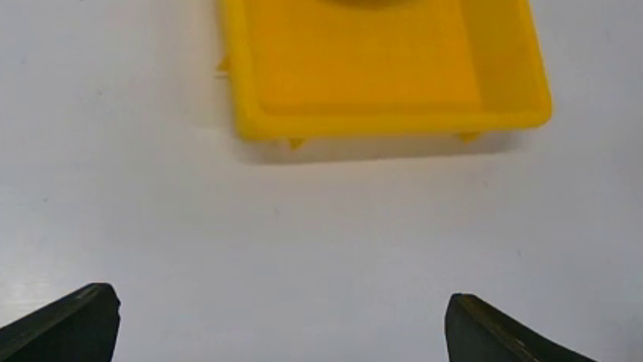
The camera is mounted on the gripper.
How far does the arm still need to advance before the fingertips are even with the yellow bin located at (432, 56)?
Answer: About 347 millimetres.
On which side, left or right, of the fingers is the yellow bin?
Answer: Right.
